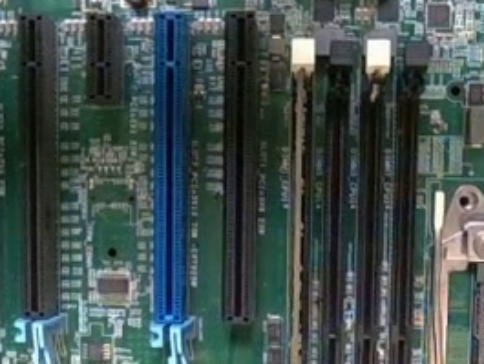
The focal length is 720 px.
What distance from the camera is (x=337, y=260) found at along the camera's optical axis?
8.39 inches

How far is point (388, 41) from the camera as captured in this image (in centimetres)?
19.9

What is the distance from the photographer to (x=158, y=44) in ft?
0.699

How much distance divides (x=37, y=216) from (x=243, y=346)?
0.241ft

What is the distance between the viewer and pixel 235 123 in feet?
0.695

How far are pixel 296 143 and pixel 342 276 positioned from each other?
0.137 ft

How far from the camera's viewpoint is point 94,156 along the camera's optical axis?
22.3cm

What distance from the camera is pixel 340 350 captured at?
0.212 m

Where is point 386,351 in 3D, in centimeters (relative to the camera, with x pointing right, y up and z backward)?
(4.3, -5.1, -21.1)

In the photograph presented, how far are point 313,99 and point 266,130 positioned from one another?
0.057ft

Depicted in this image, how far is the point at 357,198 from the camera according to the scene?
0.215 meters

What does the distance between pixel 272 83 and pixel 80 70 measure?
0.058 meters

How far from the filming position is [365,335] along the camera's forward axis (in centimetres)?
21.1

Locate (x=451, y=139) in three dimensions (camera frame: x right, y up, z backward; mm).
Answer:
(62, 12, -215)

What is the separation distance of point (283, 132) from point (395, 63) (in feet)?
0.125

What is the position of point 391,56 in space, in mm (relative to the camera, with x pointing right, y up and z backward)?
(41, 34, -204)

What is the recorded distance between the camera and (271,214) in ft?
0.713

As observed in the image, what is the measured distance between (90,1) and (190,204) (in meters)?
0.068
